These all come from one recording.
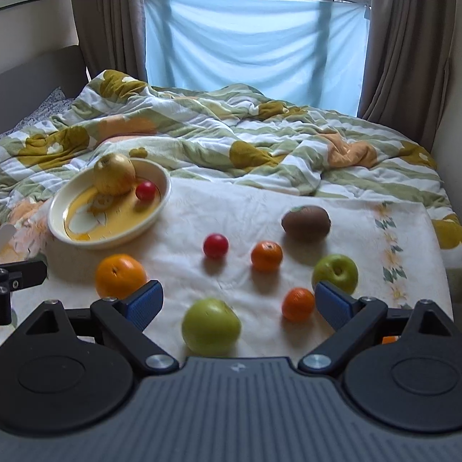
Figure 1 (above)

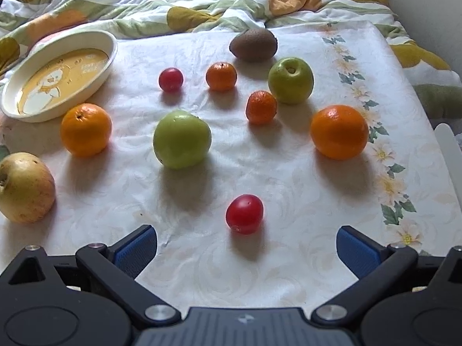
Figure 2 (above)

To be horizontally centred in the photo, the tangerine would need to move left.
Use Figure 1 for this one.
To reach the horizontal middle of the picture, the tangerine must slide right.
